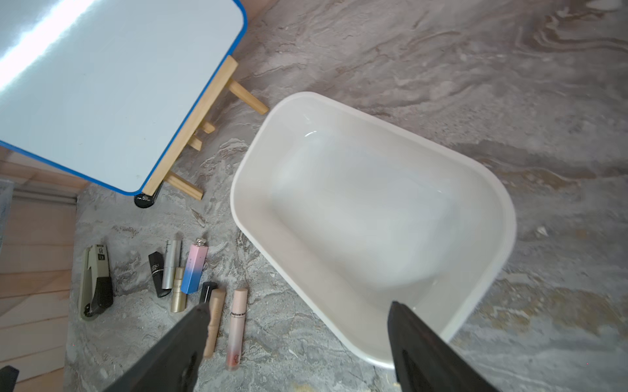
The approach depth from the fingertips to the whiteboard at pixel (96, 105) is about 22.5cm.
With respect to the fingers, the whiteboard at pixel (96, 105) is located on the left.
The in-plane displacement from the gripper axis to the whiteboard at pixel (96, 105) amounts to 26.1cm left and 5.8cm up.
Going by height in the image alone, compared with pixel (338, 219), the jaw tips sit lower.
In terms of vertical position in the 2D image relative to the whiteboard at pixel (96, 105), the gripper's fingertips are further down.
